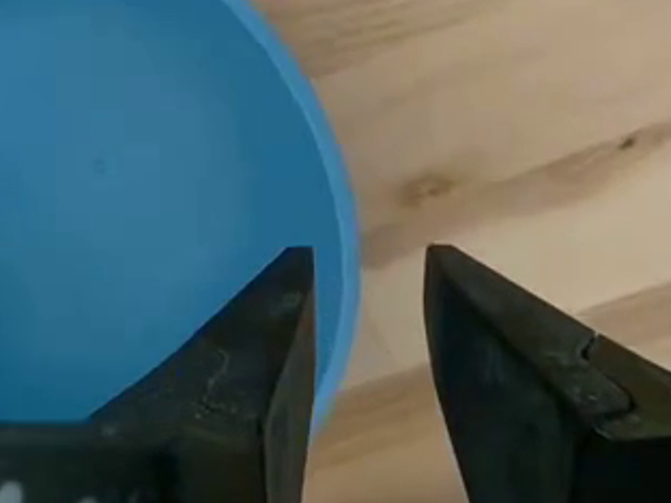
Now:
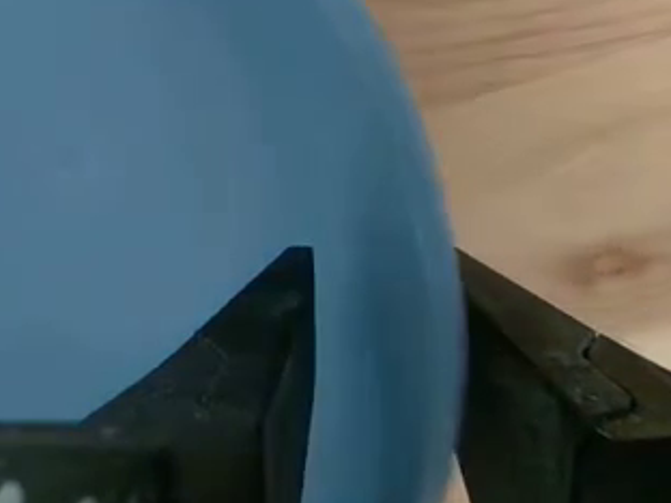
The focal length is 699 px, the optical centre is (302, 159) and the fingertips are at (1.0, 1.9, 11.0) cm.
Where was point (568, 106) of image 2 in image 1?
[381, 79]
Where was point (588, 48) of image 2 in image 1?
[390, 39]
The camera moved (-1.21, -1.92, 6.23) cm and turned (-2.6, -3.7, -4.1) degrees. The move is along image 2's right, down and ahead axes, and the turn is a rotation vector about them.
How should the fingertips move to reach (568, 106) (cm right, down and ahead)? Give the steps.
Same point in image 1: (381, 79)
Lens distortion: small
With the camera's turn undone = (381, 79) rotated by (2.6, 3.7, 4.1) degrees = (434, 53)
Disparity in x = 434 − 568 = -134 px
Pixels from centre = 434 − 302 = 132 px
Depth = (focal length × move right − pixels from centre × move ahead) / disparity = (699 × (-1.21) − 132 × 6.23) / (-134) = (-845.79 − 822.36) / (-134) = -1668.15 / (-134) = 12.4 cm
Right of the camera = (x − centre x) × depth / focal length = (568 − 302) × 12.4 / 699 = 4.7 cm
Down from the camera = (y − centre y) × depth / focal length = (106 − 159) × 12.4 / 699 = -0.9 cm
Offset = (right, down, depth) − fingertips = (4.7, -0.9, 12.4) − (1.0, 1.9, 11.0) = (3.7, -2.8, 1.4) cm
Between the fingers? no
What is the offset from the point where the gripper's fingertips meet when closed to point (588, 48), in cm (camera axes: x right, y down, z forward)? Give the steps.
Same point in image 1: (390, 39)
Lens distortion: small
With the camera's turn undone = (390, 39) rotated by (2.6, 3.7, 4.1) degrees = (447, 13)
Disparity in x = 447 − 588 = -141 px
Pixels from centre = 447 − 302 = 145 px
Depth = (focal length × move right − pixels from centre × move ahead) / disparity = (699 × (-1.21) − 145 × 6.23) / (-141) = (-845.79 − 903.35) / (-141) = -1749.14 / (-141) = 12.4 cm
Right of the camera = (x − centre x) × depth / focal length = (588 − 302) × 12.4 / 699 = 5.1 cm
Down from the camera = (y − centre y) × depth / focal length = (48 − 159) × 12.4 / 699 = -2.0 cm
Offset = (right, down, depth) − fingertips = (5.1, -2.0, 12.4) − (1.0, 1.9, 11.0) = (4.1, -3.9, 1.4) cm
Between the fingers? no
